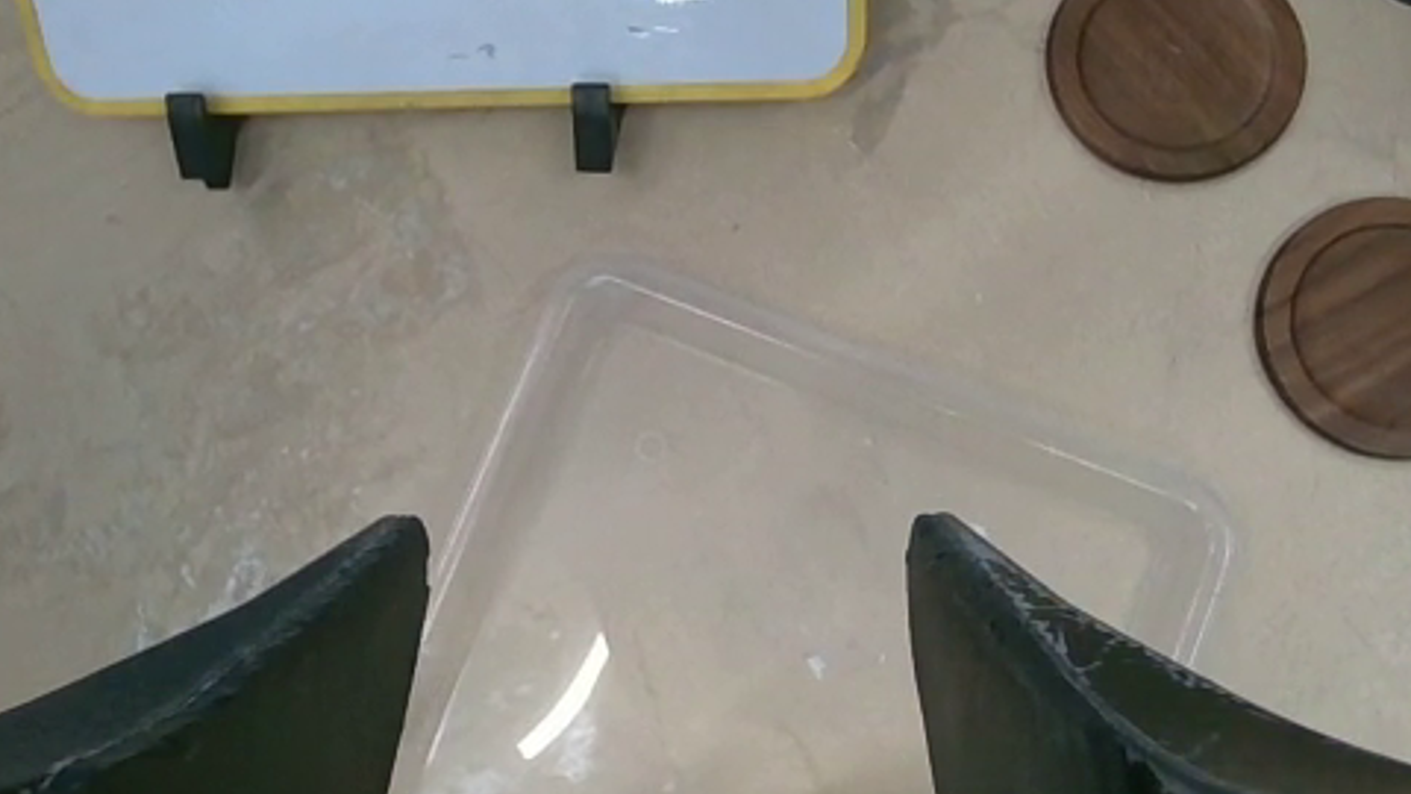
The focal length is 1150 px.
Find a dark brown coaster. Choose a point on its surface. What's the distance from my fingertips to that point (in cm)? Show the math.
Where the fingertips would meet: at (665, 541), depth ≈ 14.8 cm
Dark brown coaster: at (1397, 336), depth ≈ 38.4 cm
Forward = object depth - fingertip depth = 38.4 - 14.8 = 23.6 cm
Right of the fingertips ≈ 23.4 cm
Down from the fingertips ≈ -2.9 cm
Total distance = √(forward² + right² + down²) = √(23.6² + 23.4² + (-2.9)²) = 33.4 cm
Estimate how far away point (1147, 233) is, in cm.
40.2
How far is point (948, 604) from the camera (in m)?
0.12
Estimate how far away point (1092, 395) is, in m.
0.40
